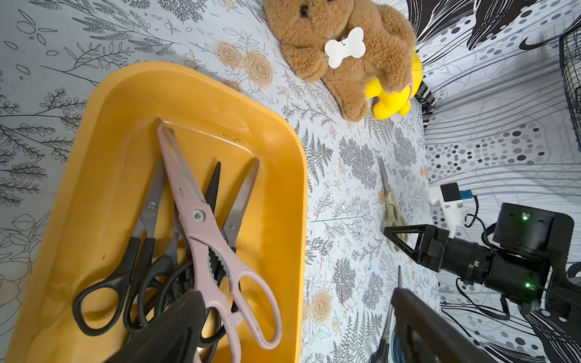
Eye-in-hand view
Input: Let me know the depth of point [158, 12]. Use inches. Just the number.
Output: 7.9
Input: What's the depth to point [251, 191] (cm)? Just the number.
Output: 23.0
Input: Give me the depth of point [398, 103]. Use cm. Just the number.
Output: 43.0
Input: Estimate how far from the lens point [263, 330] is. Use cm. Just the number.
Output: 20.6
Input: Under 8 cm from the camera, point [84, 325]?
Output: no
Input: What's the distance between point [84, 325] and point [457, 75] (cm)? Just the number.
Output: 88.4
